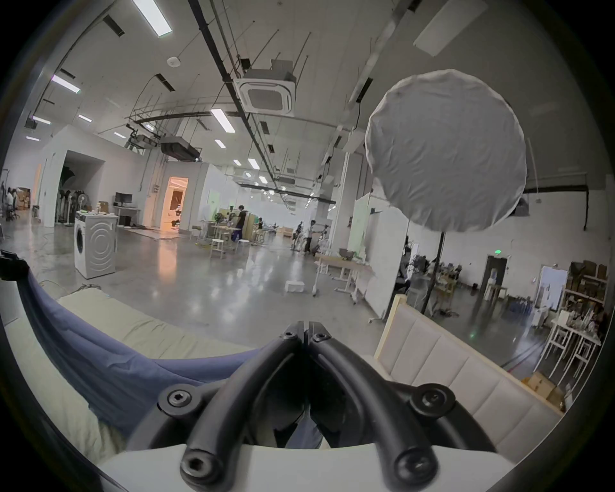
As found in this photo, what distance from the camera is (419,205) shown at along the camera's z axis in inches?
32.56

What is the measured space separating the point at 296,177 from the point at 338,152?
192.7cm

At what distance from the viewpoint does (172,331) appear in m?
0.697

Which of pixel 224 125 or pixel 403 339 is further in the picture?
pixel 224 125

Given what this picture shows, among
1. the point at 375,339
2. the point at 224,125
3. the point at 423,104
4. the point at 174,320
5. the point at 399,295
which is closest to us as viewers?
the point at 423,104

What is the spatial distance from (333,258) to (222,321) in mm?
2180

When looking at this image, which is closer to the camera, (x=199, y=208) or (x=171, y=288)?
(x=171, y=288)

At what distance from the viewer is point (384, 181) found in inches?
34.75

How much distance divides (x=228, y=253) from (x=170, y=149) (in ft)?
14.696

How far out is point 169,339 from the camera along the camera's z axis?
0.633m

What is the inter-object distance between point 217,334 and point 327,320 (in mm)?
1397

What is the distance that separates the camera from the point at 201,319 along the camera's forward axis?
160.8 centimetres

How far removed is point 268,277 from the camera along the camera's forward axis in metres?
3.703

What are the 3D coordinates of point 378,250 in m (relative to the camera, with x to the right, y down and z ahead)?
(1.310, 0.082, 3.209)

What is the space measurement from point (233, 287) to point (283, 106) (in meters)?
3.243

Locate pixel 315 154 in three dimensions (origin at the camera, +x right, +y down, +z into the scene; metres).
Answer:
(0.300, -3.769, 6.881)

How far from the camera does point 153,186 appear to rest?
502.2 centimetres

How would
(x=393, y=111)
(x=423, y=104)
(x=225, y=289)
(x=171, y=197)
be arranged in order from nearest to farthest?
1. (x=423, y=104)
2. (x=393, y=111)
3. (x=225, y=289)
4. (x=171, y=197)

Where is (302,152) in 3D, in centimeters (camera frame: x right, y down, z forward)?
(-22.7, -386.1, 685.3)

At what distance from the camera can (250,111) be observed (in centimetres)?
281.5

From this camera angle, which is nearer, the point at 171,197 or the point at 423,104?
the point at 423,104

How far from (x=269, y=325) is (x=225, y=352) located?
4.100ft

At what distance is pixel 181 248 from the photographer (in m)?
4.206
